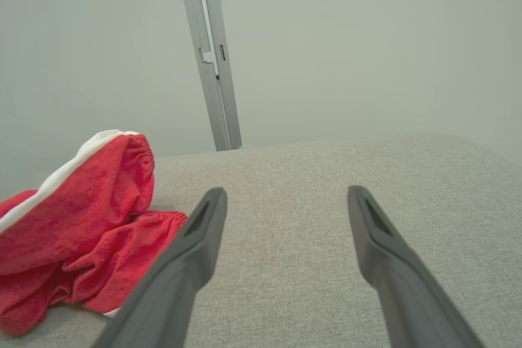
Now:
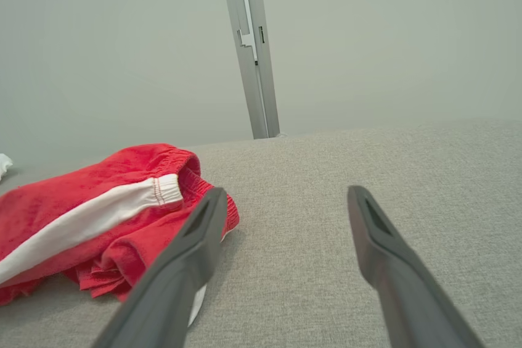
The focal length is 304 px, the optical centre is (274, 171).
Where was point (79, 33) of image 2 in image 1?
[38, 46]
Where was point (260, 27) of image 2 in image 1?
[220, 45]
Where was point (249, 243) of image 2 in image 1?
hidden
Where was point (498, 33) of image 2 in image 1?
[435, 55]
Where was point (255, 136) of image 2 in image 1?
[217, 148]
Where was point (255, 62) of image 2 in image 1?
[216, 76]
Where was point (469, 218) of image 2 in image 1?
[395, 218]
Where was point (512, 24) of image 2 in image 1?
[447, 48]
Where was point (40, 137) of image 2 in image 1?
out of view
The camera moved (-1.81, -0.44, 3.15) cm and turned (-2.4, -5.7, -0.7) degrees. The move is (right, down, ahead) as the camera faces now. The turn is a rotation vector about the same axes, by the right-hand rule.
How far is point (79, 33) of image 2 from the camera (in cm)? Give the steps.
In image 1: (38, 46)
Lens distortion: too large to triangulate
Estimated depth ≈ 63.9 cm
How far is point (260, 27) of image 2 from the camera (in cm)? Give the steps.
In image 1: (220, 45)
Lens distortion: small
Corrected for the turn = (220, 45) rotated by (2.4, 5.7, 0.7) degrees = (252, 31)
Parallax in x = 252 − 260 = -8 px, too small to triangulate
Estimated depth ≈ 62.2 cm
